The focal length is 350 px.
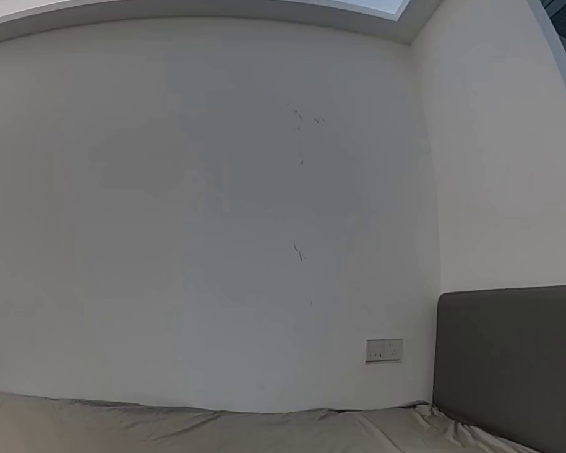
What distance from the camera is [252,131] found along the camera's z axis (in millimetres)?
1498

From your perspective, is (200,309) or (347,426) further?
(200,309)

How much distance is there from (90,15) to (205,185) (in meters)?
1.13

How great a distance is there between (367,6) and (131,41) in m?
1.19

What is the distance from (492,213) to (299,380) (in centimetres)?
100.0

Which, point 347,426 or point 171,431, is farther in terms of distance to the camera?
point 347,426

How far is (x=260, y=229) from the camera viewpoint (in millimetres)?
1409

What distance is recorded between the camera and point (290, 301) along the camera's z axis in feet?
4.49

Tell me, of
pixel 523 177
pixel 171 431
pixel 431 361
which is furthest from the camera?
pixel 431 361

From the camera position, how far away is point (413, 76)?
175.4 cm

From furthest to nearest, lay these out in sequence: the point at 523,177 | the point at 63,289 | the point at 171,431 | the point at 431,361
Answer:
the point at 431,361
the point at 63,289
the point at 523,177
the point at 171,431

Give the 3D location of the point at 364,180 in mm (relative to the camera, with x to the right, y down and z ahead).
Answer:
(358, -208, 1547)

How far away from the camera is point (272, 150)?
4.906ft

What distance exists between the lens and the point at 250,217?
55.58 inches

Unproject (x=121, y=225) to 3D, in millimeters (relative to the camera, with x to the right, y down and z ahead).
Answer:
(-637, -19, 1307)

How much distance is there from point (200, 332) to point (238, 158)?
72.6 centimetres

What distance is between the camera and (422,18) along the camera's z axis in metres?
1.60

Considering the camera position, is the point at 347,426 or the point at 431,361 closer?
the point at 347,426

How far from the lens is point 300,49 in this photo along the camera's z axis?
5.421 feet

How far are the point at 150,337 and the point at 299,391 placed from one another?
630 mm

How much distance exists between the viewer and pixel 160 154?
140.2 centimetres

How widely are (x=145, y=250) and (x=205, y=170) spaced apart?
16.04 inches

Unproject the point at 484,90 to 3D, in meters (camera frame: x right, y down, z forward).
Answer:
(0.825, -0.577, 1.259)
